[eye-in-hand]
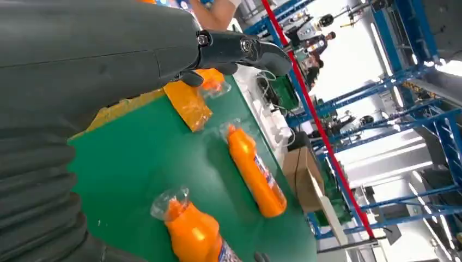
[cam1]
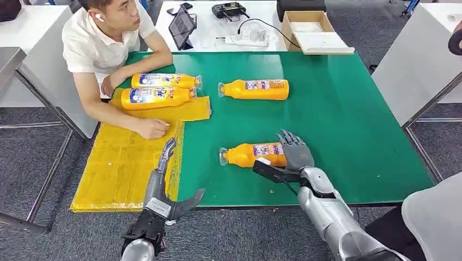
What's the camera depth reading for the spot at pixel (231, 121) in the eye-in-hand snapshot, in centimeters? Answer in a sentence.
The range from the camera to the spot at pixel (231, 121) in the eye-in-hand snapshot is 74.0 centimetres.
